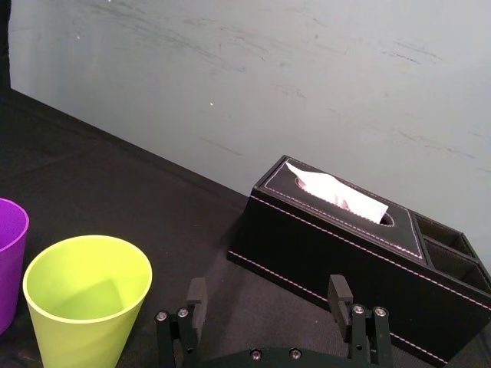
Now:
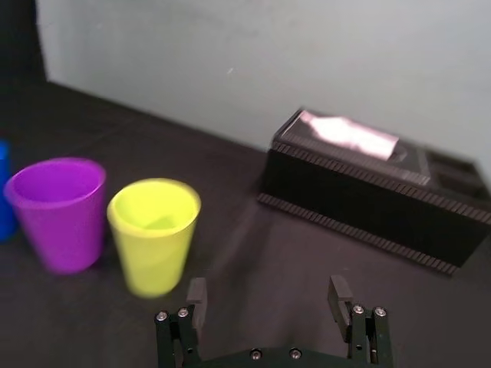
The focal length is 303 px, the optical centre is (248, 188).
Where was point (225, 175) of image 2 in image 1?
[194, 220]
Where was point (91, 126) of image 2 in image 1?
[45, 145]
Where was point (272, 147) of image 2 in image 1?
[253, 196]
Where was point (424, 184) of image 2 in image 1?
[416, 256]
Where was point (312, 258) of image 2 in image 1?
[286, 335]
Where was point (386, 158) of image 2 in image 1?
[375, 223]
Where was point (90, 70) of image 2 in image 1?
[61, 82]
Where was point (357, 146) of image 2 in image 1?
[344, 207]
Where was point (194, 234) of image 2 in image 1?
[147, 296]
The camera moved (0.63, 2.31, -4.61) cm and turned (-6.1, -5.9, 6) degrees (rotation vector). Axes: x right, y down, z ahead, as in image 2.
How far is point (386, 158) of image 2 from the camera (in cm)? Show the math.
In image 1: (375, 223)
Lens distortion: small
With the camera's turn undone = (375, 223) rotated by (6.1, 5.9, -6) degrees = (414, 176)
Parallax in x = 414 - 386 = 28 px
Pixels from centre = 414 - 248 = 166 px
Depth = (focal length × move right - pixels from centre × move ahead) / parallax = (303 × 0.63 - 166 × (-4.61)) / 28 = (190.89 - (-765.26)) / 28 = 956.15 / 28 = 34.1 cm
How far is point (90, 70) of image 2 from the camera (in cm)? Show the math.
In image 1: (61, 82)
Lens distortion: small
With the camera's turn undone = (61, 82) rotated by (6.1, 5.9, -6) degrees = (84, 70)
Parallax in x = 84 - 90 = -6 px, too small to triangulate
Depth by eye ≈ 90.1 cm
